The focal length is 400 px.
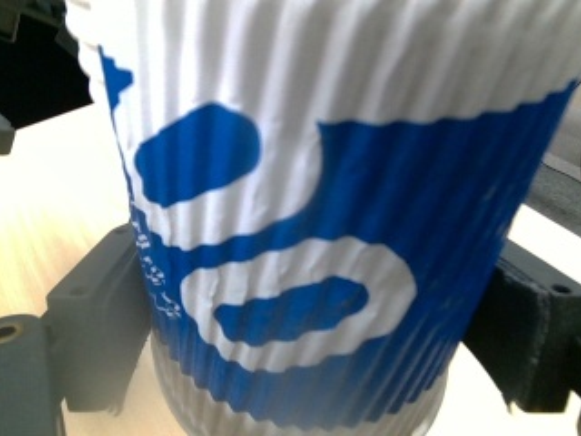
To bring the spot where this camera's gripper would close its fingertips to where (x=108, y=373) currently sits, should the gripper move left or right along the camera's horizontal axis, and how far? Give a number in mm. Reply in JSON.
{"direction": "left", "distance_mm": 32}

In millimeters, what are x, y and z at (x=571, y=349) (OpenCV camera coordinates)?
(49, 23, 73)

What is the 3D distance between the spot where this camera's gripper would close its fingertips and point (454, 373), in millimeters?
273

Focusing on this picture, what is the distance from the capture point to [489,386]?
31.9 cm

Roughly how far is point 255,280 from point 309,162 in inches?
0.73

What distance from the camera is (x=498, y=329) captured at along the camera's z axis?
0.081m

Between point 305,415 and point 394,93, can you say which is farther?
point 305,415

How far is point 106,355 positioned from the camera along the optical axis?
66mm

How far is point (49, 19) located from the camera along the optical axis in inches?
8.29

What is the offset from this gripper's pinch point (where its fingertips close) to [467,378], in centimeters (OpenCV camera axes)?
(13.9, 11.9, 20.8)

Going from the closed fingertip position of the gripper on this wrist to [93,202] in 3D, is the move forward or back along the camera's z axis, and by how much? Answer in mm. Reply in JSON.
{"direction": "forward", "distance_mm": 312}

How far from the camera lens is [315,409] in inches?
2.61

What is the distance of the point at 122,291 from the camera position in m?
0.071

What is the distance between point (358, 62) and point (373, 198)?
1.6cm

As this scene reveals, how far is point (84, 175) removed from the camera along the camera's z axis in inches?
17.83

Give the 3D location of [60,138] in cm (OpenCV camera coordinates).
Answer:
(-30.2, -10.4, 49.5)

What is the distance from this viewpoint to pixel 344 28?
0.037 meters

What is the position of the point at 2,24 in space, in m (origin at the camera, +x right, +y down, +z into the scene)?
(-0.164, -0.111, 0.211)

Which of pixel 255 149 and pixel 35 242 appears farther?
pixel 35 242

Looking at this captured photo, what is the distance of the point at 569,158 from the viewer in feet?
5.127

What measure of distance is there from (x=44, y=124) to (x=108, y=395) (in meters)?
0.564

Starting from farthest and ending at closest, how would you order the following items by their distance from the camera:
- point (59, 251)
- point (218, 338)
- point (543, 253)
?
point (543, 253)
point (59, 251)
point (218, 338)

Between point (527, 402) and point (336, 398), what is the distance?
37 millimetres

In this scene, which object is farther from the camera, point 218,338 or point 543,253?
point 543,253

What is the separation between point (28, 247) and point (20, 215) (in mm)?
52

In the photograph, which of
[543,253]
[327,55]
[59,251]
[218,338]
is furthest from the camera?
[543,253]
